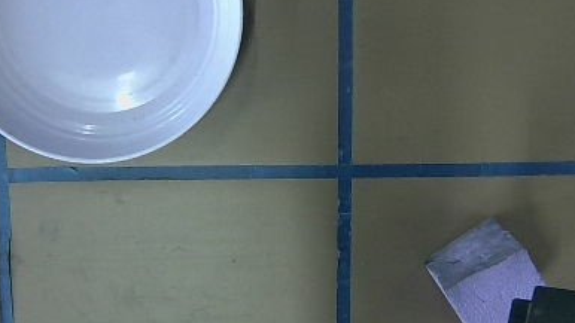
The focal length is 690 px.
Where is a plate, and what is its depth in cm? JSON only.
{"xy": [88, 2], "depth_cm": 46.7}
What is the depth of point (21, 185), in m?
0.481
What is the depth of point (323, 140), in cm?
48.5
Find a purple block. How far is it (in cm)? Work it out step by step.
Pixel: (483, 270)
Endpoints: (458, 313), (533, 262)
Span in pixels = √((533 − 458)² + (313 − 262)²) = 91 px
Physical span ≈ 5.7 cm
Distance from the camera = focal length × physical span ÷ span in pixels = 690 × 5.7 ÷ 91 = 43.2 cm
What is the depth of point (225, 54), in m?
0.458
